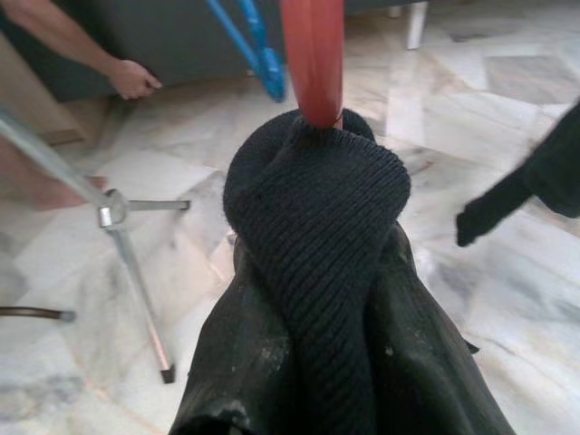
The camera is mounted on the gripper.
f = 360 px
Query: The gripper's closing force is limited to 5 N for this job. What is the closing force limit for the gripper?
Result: 5 N
Query: Tell me the distance from the viewpoint to the point @ (317, 190). Use millimeters. Tell me briefly.
Result: It's about 66mm away.
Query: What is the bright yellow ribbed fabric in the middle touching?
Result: The ribbed fabric is black, not yellow, and it is touching a red object at its top.
Query: Could you estimate how far the spot at (521, 136) is from the camera, in millimeters? Tell me briefly.
Result: I'd say 1021mm.
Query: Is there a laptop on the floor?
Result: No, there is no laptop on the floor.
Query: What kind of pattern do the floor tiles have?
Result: Marble-like veining
